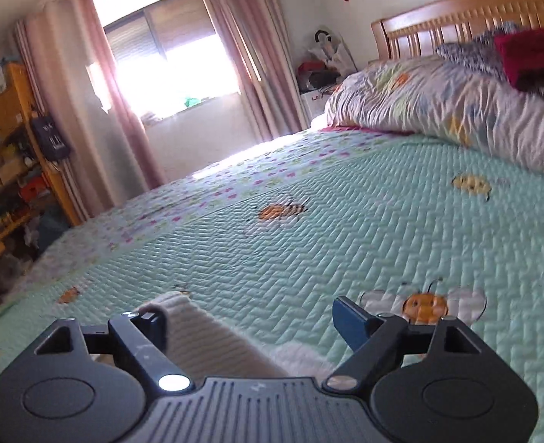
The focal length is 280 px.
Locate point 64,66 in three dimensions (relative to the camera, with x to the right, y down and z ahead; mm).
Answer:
(-1655, -1286, 1607)

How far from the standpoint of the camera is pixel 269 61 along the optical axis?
204.3 centimetres

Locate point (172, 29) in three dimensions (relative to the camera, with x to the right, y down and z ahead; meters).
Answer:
(-1.017, -2.038, 2.401)

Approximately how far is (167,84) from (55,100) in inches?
44.12

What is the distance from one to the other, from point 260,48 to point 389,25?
3.628 ft

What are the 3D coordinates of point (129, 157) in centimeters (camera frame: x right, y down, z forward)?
(-112.0, -51.2, 202.7)

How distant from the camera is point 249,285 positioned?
1.338 feet

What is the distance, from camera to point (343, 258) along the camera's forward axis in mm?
394

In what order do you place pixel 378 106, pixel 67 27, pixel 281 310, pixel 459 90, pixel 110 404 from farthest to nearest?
pixel 67 27
pixel 378 106
pixel 459 90
pixel 281 310
pixel 110 404

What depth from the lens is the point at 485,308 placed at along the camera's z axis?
225 mm

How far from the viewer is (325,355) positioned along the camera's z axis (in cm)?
25.5

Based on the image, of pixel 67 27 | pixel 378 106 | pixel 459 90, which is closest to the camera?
pixel 459 90

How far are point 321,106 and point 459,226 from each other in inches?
74.47

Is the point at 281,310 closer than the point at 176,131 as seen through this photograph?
Yes

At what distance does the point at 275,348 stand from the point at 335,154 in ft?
2.413

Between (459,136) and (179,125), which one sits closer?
(459,136)

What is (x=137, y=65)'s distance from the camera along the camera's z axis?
2.414 meters

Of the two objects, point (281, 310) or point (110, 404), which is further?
point (281, 310)

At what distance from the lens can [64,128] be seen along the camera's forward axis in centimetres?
178.3

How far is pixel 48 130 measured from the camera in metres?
1.644

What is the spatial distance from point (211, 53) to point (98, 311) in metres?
2.709

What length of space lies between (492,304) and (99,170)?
236.4cm

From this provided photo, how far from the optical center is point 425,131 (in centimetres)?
72.1
